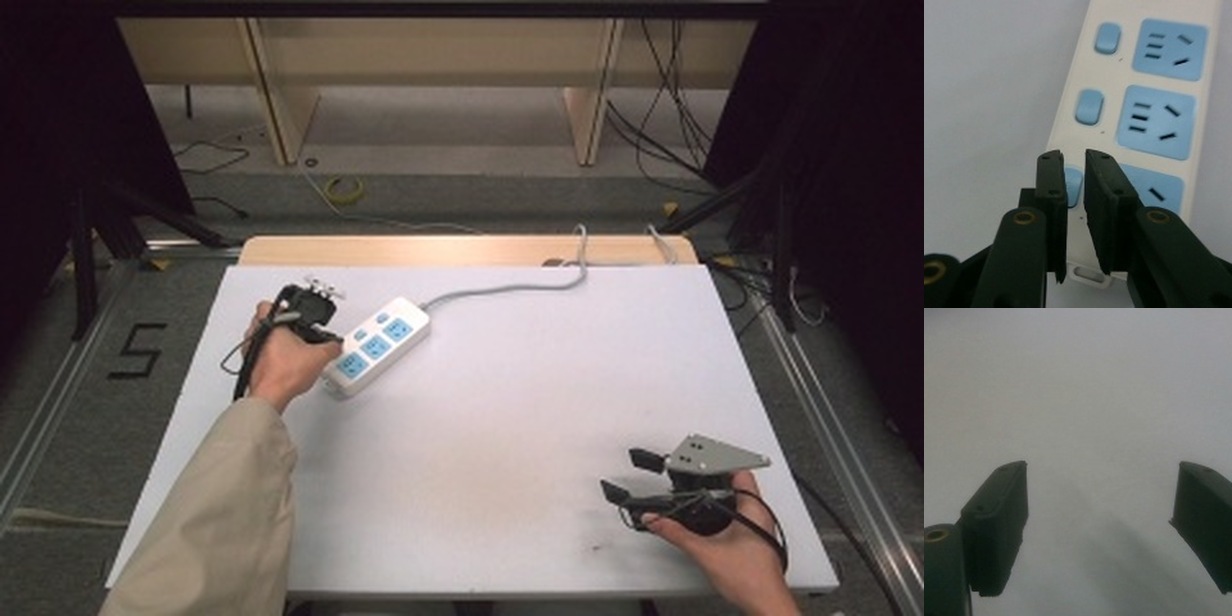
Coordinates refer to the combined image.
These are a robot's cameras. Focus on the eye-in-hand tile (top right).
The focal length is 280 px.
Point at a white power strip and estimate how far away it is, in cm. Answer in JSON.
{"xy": [1070, 77], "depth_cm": 14.7}
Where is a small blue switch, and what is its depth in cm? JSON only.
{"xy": [1073, 186], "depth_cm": 13.1}
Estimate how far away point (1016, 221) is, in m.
0.07
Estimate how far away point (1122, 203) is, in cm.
7.4
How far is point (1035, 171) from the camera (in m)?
0.17
